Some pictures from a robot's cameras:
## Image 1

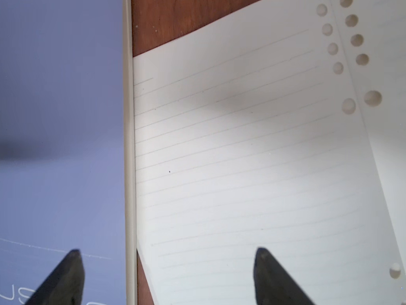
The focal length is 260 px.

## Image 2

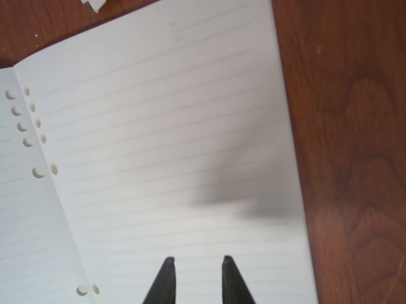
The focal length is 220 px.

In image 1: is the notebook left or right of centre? Left.
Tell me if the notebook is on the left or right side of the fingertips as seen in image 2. Left.
